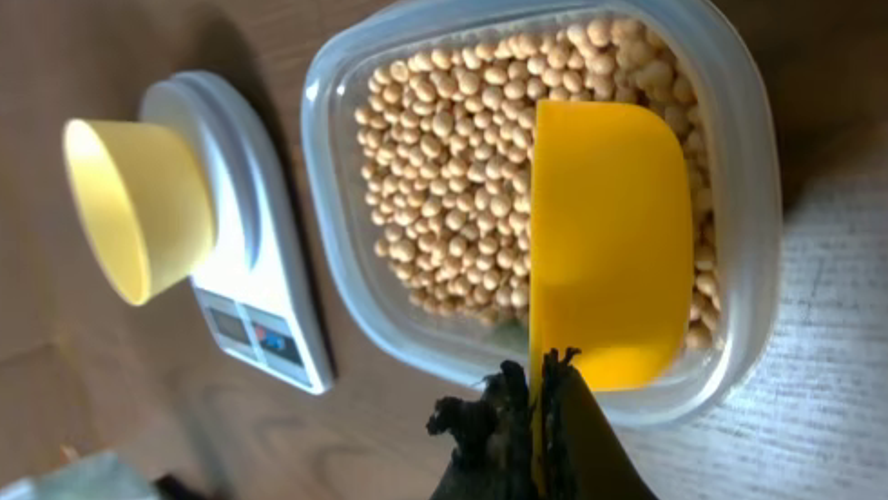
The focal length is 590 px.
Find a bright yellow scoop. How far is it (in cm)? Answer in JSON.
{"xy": [609, 182], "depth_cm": 11.9}
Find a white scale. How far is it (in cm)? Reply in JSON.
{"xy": [252, 288], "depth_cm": 39.8}
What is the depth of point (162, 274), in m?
0.34
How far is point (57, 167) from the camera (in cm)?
72.8
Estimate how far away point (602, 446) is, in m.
0.07
